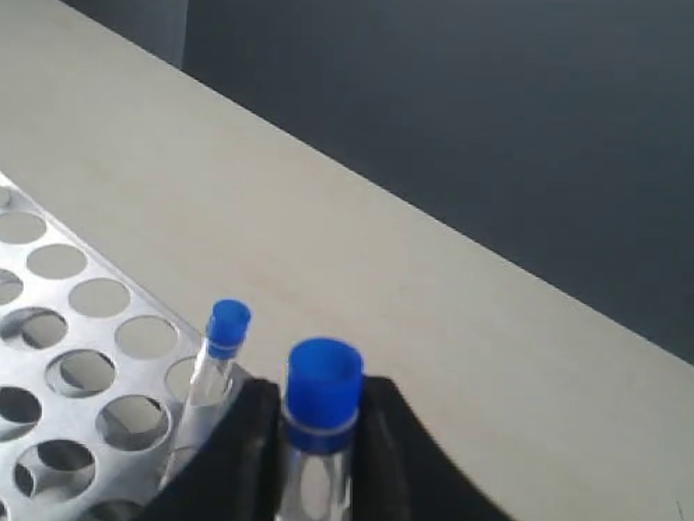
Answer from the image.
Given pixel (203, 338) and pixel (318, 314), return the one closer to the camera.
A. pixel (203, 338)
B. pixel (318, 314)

A.

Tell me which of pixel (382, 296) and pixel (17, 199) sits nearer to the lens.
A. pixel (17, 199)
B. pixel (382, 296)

A.

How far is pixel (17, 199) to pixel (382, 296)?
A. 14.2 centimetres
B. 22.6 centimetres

B.

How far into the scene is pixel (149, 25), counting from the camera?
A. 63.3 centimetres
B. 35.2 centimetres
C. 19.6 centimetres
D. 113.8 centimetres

D.

